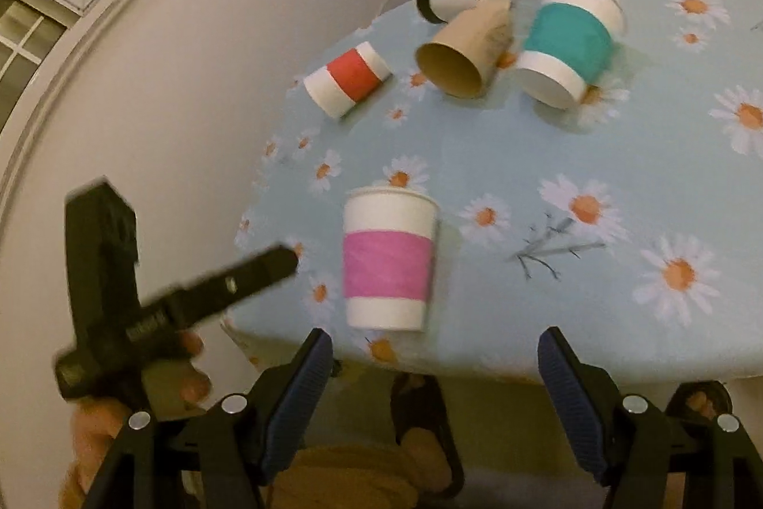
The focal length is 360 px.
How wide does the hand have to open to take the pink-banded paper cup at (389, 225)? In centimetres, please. 6.1 cm.
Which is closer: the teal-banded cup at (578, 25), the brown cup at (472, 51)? The teal-banded cup.
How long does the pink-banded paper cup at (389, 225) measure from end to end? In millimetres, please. 93 mm.
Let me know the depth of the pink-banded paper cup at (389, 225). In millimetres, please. 230 mm.
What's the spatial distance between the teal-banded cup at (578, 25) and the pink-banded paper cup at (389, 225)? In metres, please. 0.194 m.
